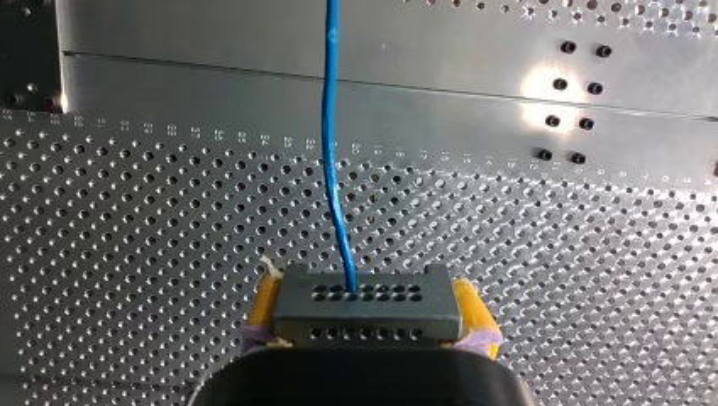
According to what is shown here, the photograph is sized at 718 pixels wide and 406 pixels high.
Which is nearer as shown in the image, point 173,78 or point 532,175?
point 173,78

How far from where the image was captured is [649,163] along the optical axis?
0.454 m

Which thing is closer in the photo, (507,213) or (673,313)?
(507,213)

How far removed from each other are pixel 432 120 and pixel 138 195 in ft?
0.886

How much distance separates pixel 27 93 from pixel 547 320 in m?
0.510

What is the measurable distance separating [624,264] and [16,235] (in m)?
0.566

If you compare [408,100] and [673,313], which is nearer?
[408,100]

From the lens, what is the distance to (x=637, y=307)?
19.59 inches

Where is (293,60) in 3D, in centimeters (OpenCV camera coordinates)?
(-5.6, -13.1, 42.4)

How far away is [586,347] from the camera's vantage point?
511 millimetres

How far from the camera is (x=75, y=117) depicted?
43.7 centimetres

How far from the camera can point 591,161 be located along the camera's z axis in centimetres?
45.2

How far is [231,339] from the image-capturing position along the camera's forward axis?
504mm

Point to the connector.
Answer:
[366, 307]

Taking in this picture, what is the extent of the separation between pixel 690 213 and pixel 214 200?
0.434 metres

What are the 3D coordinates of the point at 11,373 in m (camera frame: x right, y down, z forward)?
(-0.353, 0.157, 0.514)

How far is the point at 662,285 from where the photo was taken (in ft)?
1.610

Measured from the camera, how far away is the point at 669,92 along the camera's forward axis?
0.434m
